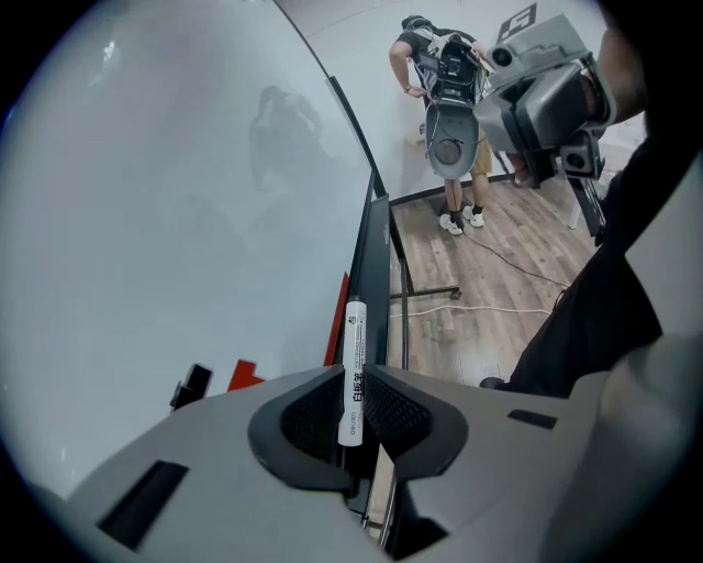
[request] How far from the camera would you say the black ledge located at <374, 254> is in mm? A rough figure will do. It may not be in the frame, in which case answer absent.
[reply] 240
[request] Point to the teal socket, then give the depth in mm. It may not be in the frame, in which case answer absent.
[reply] absent
[request] Give the pixel coordinates of a whiteboard marker. It may not be in the frame, in which case answer absent.
[reply] <352, 331>
[request] Is the distance from the camera to the spot at <412, 308> smaller than the distance from the camera to the spot at <457, 360>? Reply YES or NO.
[reply] NO.
